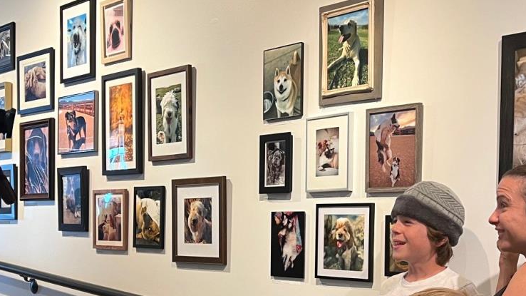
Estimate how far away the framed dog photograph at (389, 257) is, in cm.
259.6
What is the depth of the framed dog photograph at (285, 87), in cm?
295.3
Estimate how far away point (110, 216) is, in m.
3.865
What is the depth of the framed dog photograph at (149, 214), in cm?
362.3
